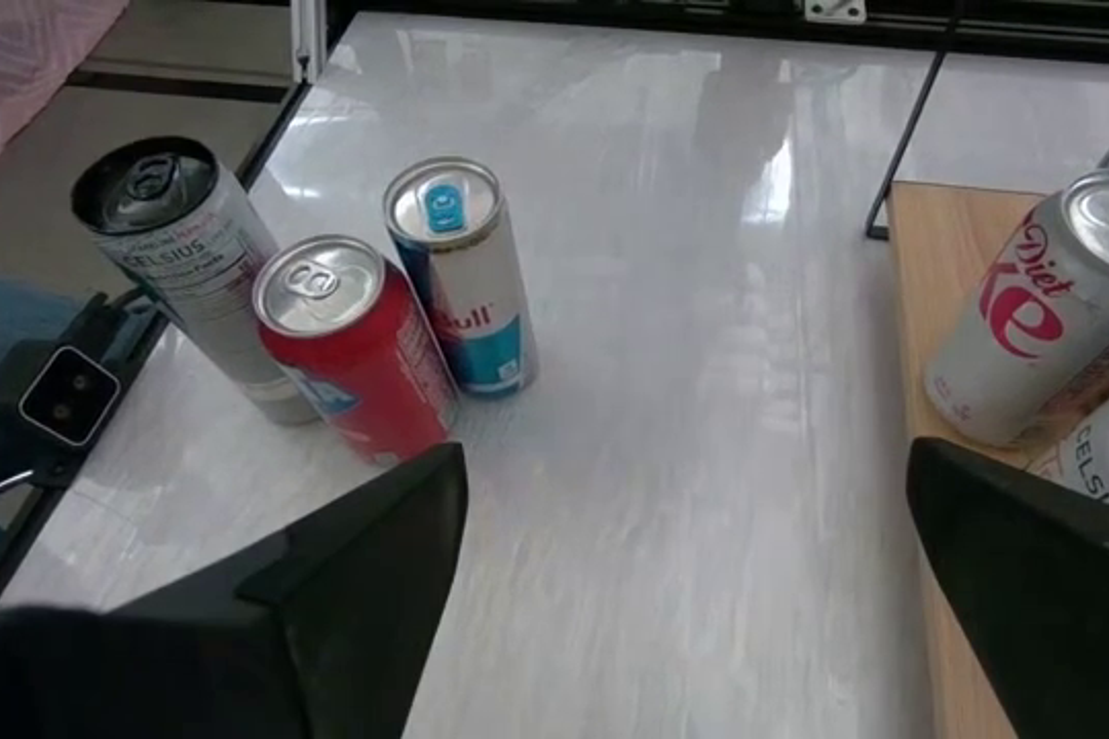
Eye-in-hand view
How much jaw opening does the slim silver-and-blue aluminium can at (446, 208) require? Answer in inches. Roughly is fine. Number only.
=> 2
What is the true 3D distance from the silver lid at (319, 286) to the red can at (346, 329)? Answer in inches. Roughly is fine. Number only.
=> 1
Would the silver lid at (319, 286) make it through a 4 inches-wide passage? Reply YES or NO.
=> YES
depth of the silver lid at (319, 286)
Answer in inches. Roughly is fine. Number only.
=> 11
